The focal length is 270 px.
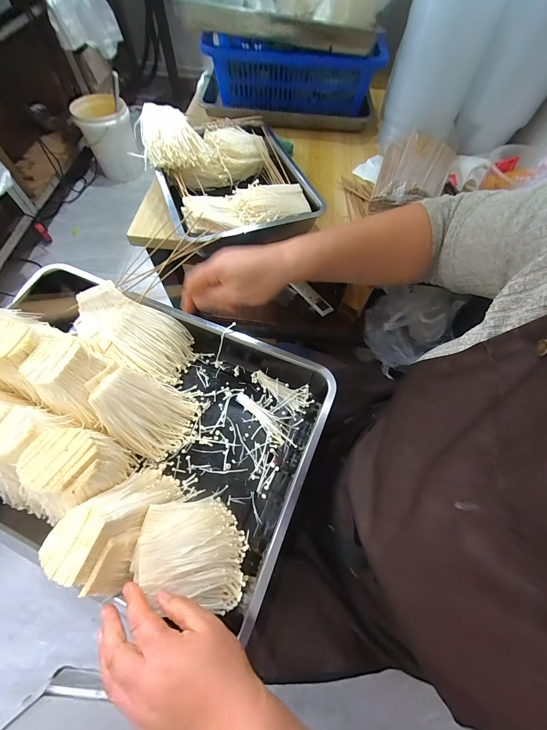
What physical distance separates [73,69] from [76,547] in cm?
241.7

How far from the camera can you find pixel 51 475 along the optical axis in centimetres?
31.2

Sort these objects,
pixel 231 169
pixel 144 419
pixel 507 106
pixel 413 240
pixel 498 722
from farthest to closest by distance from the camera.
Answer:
pixel 507 106
pixel 231 169
pixel 144 419
pixel 413 240
pixel 498 722

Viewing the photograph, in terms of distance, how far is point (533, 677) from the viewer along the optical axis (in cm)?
14.3

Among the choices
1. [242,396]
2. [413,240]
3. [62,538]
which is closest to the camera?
[62,538]

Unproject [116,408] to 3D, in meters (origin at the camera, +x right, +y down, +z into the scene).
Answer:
(-0.223, 0.061, 0.387)

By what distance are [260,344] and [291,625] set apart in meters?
0.413

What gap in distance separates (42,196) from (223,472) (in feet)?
6.186

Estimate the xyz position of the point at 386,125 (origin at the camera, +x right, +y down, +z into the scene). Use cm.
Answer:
(29.5, -62.3, 71.1)

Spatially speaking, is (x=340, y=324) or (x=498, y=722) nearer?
(x=498, y=722)

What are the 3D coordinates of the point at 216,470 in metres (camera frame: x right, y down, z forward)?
(-0.090, 0.167, 0.433)

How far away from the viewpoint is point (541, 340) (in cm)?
19.4

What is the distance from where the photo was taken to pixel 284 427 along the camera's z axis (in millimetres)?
459

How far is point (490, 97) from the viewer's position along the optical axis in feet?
2.259

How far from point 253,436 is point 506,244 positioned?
1.306ft

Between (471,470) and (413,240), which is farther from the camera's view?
(413,240)

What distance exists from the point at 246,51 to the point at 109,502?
95.6 cm

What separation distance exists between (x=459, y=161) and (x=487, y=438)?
0.817 meters

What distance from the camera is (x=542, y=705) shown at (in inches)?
5.40

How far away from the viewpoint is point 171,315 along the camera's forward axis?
0.483m

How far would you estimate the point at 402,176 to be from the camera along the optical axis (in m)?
0.574

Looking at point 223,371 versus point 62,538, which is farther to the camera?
point 223,371

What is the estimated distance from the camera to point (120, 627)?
0.887 feet
